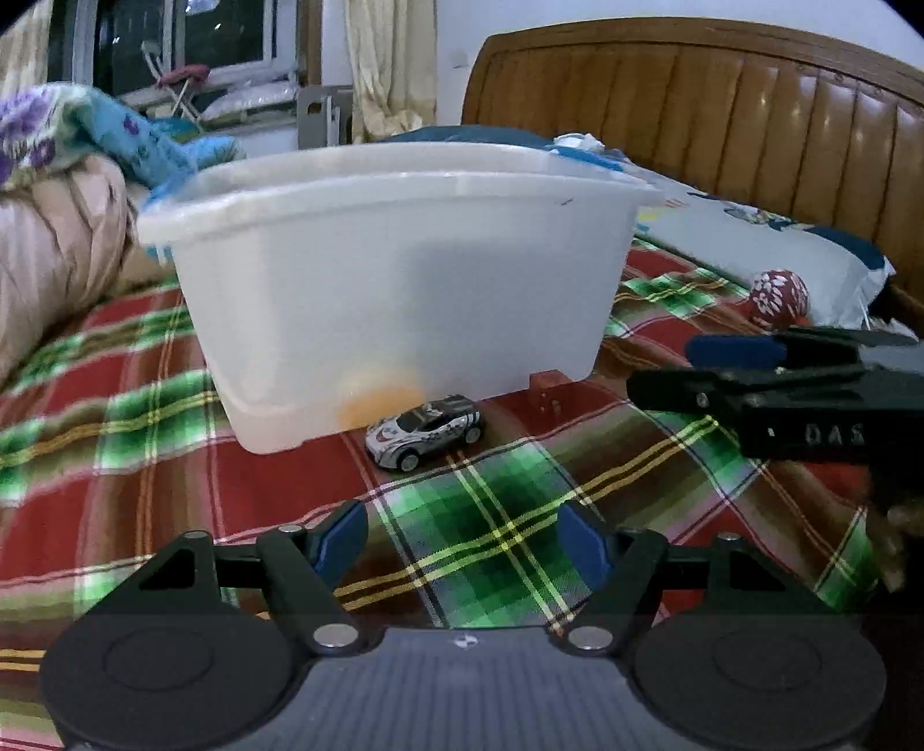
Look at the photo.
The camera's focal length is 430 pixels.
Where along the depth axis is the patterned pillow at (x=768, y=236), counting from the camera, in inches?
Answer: It's 18 inches away.
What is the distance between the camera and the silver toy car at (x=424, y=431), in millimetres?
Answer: About 198 millimetres.
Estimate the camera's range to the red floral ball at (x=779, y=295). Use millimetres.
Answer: 329 millimetres or so.
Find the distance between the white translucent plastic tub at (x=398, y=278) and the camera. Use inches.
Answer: Roughly 7 inches.
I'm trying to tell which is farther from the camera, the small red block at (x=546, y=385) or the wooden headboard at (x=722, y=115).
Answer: The wooden headboard is more distant.
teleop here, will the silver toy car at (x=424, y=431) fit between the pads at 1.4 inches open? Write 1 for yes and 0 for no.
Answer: 1
